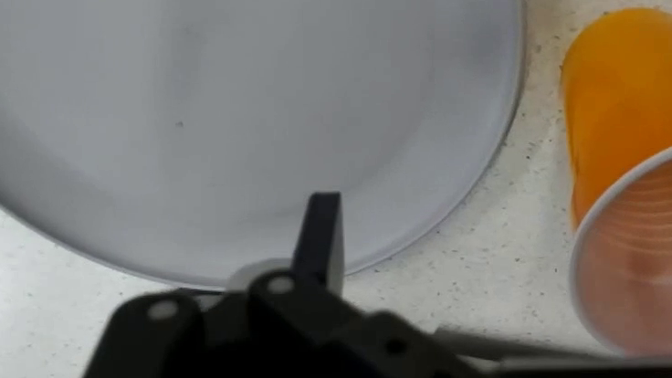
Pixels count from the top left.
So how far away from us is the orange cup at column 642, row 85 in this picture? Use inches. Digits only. 7.3
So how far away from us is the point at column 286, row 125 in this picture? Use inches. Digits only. 12.0
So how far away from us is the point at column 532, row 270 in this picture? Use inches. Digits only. 13.5
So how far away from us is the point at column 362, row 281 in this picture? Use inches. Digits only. 14.0
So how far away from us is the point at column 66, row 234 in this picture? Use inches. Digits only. 13.1
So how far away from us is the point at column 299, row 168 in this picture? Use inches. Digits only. 12.5
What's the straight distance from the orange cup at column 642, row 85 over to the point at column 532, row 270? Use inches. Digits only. 6.8
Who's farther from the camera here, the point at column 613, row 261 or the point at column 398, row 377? point at column 613, row 261
